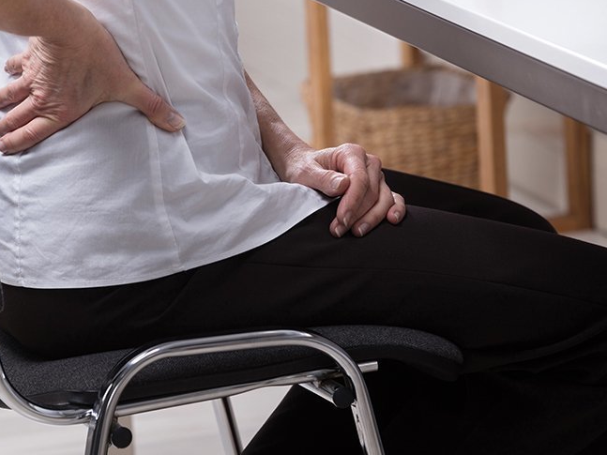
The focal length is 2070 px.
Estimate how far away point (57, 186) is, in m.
1.811
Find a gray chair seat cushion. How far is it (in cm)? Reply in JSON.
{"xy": [188, 369], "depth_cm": 178.2}
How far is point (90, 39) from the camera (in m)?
1.784
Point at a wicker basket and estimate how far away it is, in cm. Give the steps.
Position in the image: (412, 119)
Endpoints: (304, 86), (476, 142)
Span in the image = sqrt((476 - 304)^2 + (142 - 86)^2) = 181 px
Real span ≈ 31.4 cm
Distance = focal length * real span / span in the image = 2070 * 31.4 / 181 = 359.1 cm
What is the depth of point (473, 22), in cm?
171.4
